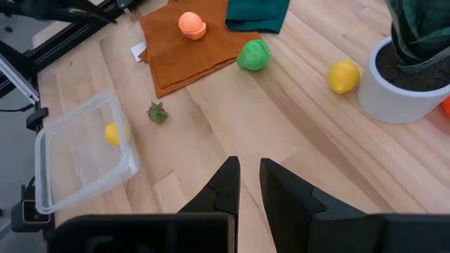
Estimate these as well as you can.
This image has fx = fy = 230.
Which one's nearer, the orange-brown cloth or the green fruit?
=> The green fruit
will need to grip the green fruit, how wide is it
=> Around 1.9in
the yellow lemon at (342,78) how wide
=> Around 1.8in
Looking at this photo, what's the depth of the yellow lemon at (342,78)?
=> Around 12.8in
